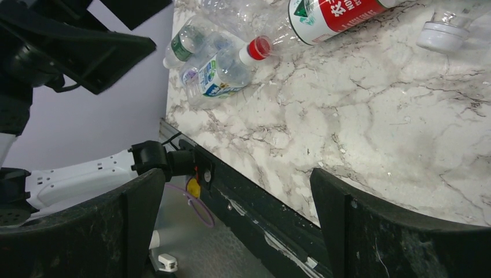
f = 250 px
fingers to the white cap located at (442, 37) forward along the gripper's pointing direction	9.7 centimetres
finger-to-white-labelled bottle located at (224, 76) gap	29.6 centimetres
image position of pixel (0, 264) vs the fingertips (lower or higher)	Lower
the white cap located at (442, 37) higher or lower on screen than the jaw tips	Higher
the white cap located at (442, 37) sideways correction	Right 15.6 centimetres
